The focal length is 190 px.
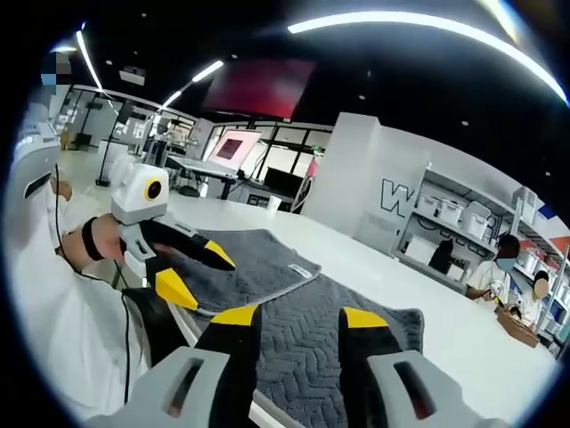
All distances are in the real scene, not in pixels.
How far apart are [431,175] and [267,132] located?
444.5 centimetres

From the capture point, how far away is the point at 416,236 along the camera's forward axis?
204.3 centimetres

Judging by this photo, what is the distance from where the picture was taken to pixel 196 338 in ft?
0.474

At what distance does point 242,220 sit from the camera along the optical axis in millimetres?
648

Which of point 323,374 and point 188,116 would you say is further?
point 188,116

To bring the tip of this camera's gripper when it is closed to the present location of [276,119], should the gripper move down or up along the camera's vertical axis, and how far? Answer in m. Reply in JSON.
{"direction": "up", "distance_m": 0.493}

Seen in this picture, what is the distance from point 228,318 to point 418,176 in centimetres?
310.1

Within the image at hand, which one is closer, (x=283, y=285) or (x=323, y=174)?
(x=283, y=285)

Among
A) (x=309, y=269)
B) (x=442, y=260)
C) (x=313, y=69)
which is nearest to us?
(x=309, y=269)

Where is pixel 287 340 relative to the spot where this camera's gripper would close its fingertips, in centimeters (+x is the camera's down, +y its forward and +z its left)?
(8.4, 6.3, 2.1)

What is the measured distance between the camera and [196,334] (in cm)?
14.8

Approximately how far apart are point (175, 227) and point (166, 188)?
53 millimetres

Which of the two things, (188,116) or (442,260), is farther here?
(188,116)

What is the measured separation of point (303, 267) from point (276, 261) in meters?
0.062

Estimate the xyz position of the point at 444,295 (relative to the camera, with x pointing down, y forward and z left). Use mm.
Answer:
(350, 638, -714)

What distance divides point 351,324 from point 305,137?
4.565m

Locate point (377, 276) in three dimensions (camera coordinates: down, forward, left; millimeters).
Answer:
(187, 586, -280)

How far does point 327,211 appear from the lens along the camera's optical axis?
9.885 ft

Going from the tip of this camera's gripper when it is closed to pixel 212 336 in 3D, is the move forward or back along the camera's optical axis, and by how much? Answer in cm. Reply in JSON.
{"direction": "back", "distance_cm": 6.3}

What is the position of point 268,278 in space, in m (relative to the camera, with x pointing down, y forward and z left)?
(0.097, 0.312, 0.047)

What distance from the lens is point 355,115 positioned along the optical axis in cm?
281.1

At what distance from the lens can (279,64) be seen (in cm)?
68.5

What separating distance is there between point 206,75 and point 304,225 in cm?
372.3

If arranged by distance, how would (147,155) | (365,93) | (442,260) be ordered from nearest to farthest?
(442,260) < (365,93) < (147,155)

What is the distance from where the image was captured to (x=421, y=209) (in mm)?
1981

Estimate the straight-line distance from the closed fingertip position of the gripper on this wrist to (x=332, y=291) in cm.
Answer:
25.9

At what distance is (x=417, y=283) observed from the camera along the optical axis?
27.12 inches
